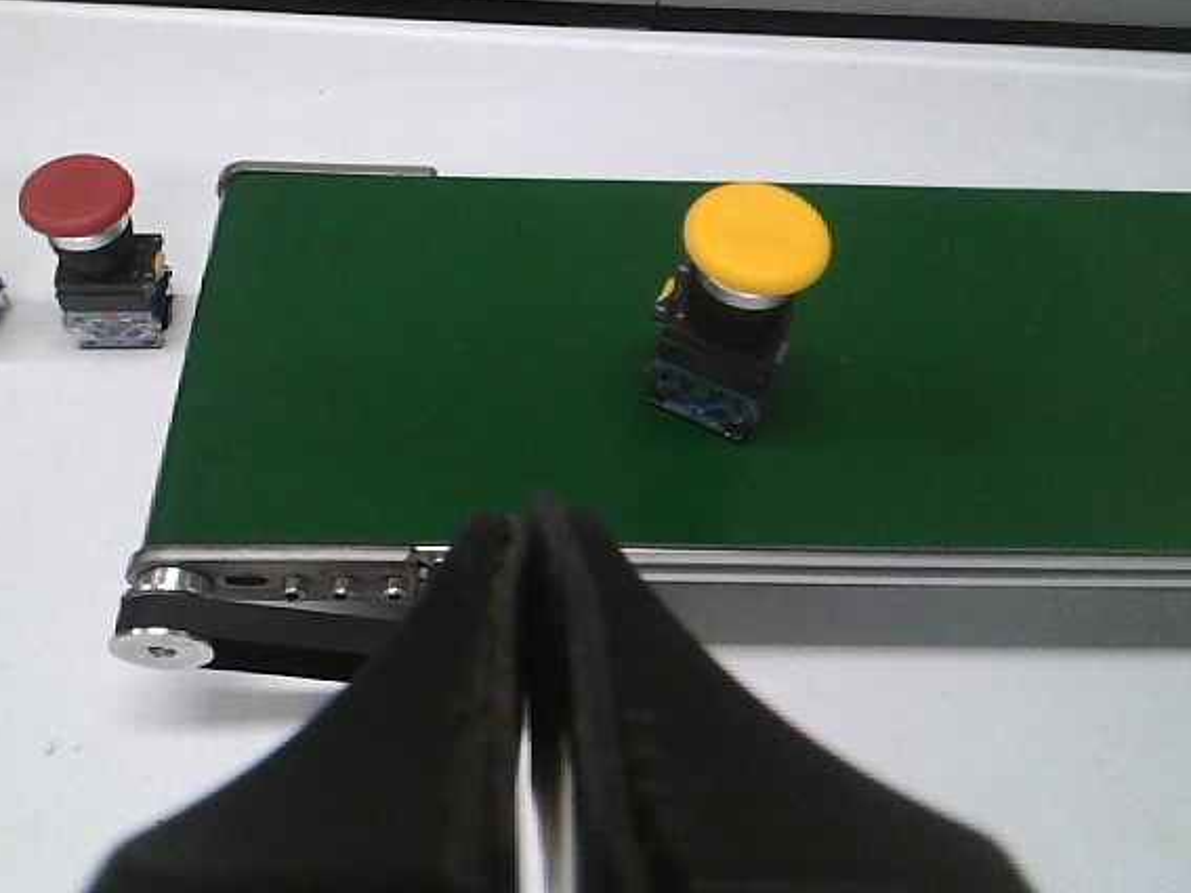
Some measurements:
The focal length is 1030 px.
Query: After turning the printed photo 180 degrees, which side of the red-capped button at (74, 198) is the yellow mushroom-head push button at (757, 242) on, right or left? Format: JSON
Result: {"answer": "left"}
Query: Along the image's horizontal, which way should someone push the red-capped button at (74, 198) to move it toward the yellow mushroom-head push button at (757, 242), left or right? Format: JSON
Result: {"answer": "right"}
